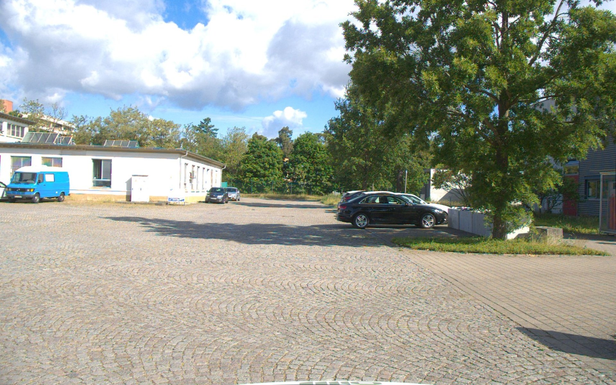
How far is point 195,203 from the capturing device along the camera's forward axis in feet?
139

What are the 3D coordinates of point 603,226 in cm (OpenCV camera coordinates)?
(1152, 138, 2052)

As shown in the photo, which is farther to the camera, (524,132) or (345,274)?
(524,132)

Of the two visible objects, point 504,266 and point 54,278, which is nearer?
point 54,278

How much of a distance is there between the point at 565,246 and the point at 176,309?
37.0ft

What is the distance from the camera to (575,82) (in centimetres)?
1338

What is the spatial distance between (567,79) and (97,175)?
38248 millimetres

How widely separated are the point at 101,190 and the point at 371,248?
33052 mm

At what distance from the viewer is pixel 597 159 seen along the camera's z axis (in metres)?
30.7

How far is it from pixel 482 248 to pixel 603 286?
4.49m

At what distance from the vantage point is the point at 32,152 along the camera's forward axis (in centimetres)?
4127

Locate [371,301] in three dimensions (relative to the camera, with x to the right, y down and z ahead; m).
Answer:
(0.81, 1.48, 7.19)

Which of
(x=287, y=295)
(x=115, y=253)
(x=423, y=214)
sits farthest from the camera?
(x=423, y=214)

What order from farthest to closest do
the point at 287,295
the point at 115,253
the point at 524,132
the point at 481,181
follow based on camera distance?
the point at 481,181 → the point at 524,132 → the point at 115,253 → the point at 287,295

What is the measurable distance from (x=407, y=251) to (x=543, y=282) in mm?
4886

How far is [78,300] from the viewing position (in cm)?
685

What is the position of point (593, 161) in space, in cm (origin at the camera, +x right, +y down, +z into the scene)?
(1686, -159, 3117)

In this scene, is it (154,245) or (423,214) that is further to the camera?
(423,214)

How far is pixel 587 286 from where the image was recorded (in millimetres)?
8541

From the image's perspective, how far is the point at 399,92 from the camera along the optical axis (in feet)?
48.2

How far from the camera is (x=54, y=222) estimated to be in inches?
850

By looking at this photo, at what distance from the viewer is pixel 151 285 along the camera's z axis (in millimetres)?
8021

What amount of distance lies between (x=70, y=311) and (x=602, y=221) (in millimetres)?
18386
